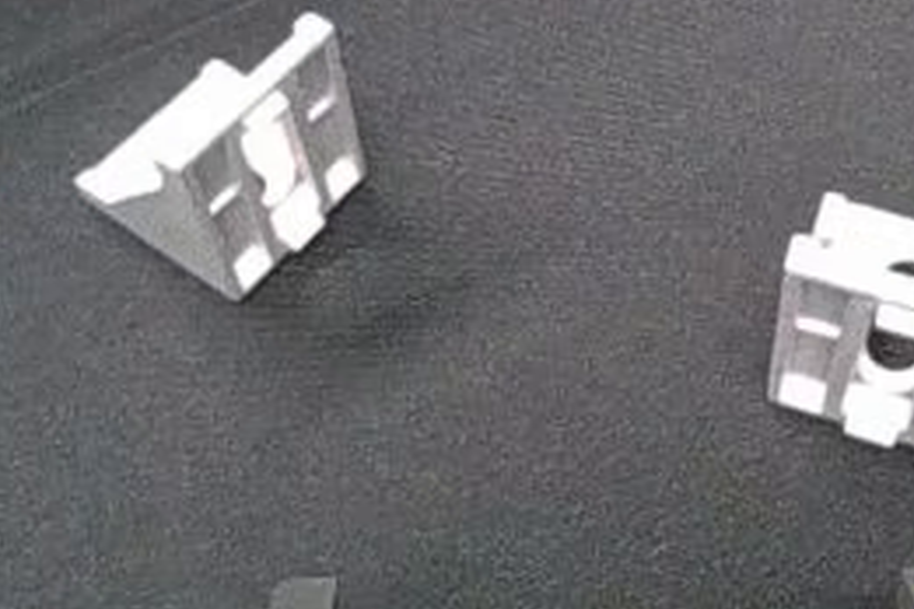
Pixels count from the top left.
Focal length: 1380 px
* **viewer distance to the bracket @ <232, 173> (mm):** 212
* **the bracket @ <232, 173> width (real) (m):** 0.044
